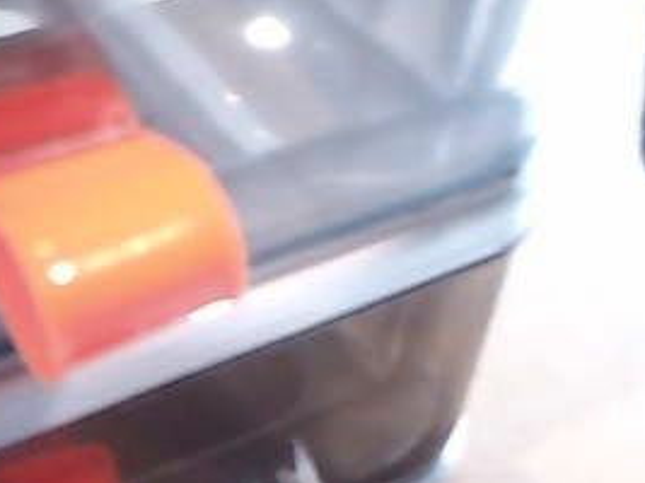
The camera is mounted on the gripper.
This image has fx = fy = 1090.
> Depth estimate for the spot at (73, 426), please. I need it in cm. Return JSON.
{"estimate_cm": 11.1}
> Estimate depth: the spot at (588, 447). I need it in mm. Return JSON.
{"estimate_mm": 174}
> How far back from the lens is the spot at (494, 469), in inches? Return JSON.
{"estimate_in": 6.6}
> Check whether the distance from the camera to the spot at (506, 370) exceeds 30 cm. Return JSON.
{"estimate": false}
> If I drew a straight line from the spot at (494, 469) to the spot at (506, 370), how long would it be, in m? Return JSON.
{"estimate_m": 0.021}
